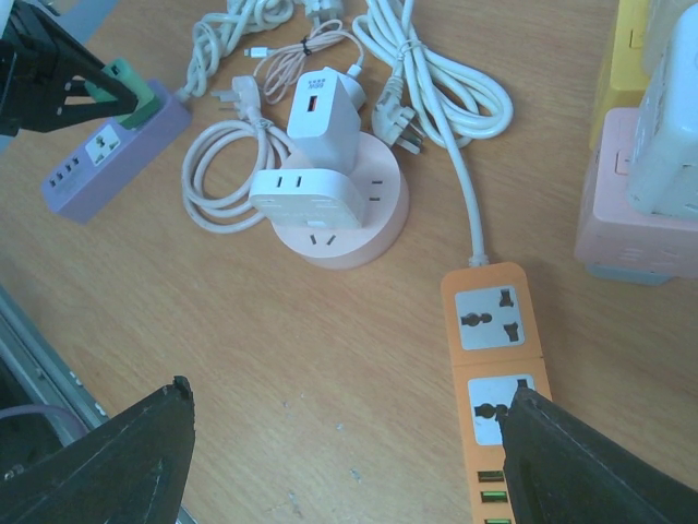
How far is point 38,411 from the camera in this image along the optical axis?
0.361 metres

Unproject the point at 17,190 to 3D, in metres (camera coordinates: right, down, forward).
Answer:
(-0.371, -0.077, 0.480)

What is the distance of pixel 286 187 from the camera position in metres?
0.247

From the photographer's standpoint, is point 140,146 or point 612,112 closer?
point 612,112

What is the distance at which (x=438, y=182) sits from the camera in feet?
1.017

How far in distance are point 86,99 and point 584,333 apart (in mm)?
504

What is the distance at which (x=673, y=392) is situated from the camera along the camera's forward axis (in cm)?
22.7

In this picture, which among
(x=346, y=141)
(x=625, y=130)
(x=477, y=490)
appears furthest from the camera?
(x=346, y=141)

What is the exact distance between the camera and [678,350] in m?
0.231

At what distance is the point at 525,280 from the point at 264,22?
33.7 cm

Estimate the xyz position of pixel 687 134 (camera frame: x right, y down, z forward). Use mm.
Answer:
(105, -38, 130)

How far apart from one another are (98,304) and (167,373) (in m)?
0.108

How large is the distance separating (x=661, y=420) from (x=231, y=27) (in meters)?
0.449

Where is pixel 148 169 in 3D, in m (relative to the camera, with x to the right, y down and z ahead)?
(-0.192, -0.087, 0.417)

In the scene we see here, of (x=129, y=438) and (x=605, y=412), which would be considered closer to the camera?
(x=129, y=438)

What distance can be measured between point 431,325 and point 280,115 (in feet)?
0.751

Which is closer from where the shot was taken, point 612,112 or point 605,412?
point 612,112

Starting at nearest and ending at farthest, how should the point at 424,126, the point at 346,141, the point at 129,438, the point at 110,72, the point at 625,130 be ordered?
the point at 129,438 < the point at 625,130 < the point at 346,141 < the point at 424,126 < the point at 110,72

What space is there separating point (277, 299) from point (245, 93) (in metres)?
0.177

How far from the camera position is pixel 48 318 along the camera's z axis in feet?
1.315

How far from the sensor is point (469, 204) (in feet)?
0.935

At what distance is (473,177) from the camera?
0.993 feet

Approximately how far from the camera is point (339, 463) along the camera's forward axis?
0.894ft
